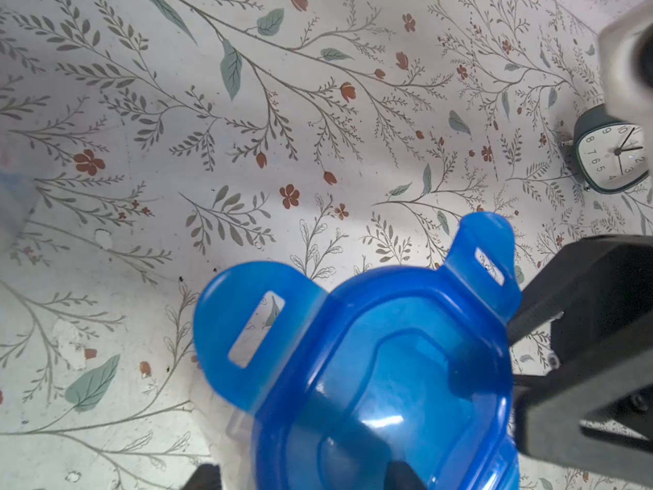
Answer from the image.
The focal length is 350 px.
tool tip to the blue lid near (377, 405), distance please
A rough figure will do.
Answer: about 3 centimeters
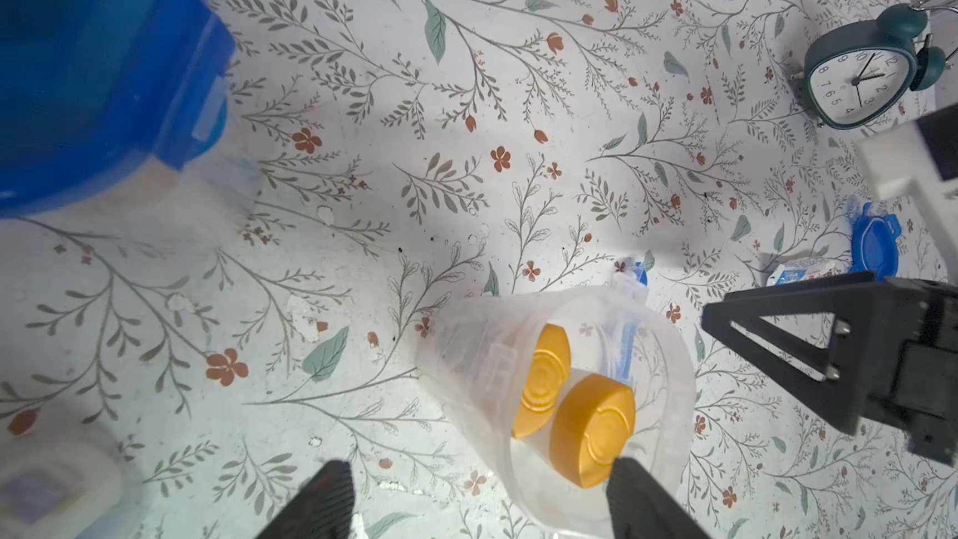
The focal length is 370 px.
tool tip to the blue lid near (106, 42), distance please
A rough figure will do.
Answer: about 12 centimeters
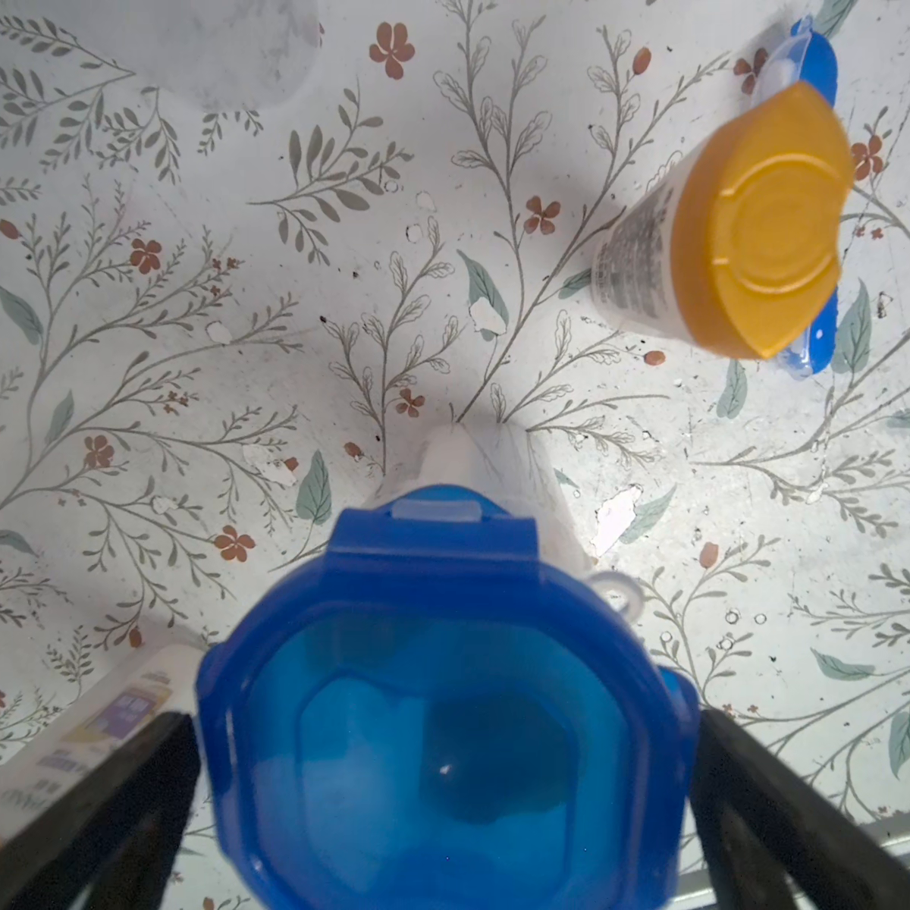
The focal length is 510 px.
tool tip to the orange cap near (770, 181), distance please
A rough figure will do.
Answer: about 11 centimeters
